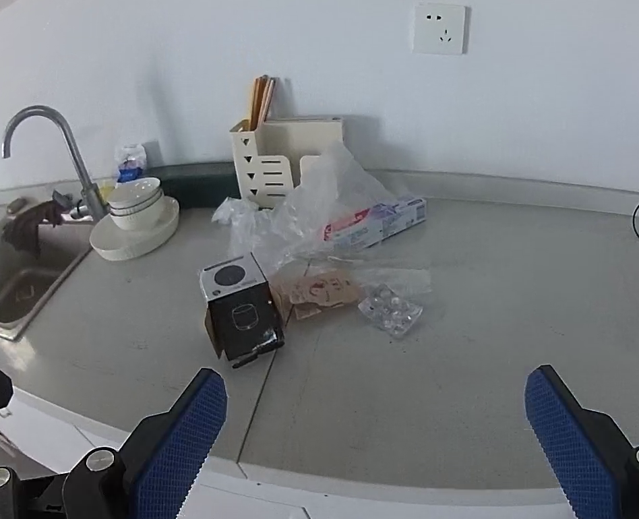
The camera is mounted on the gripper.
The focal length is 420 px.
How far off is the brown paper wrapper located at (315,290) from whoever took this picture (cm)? approx. 58.8 cm
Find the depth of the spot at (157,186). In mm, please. approx. 780 mm
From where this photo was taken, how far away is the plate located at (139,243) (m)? approx. 0.741 m
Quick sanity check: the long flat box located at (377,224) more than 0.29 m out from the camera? yes
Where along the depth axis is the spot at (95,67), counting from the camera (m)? approx. 0.816 m
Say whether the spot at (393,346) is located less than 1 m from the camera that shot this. yes
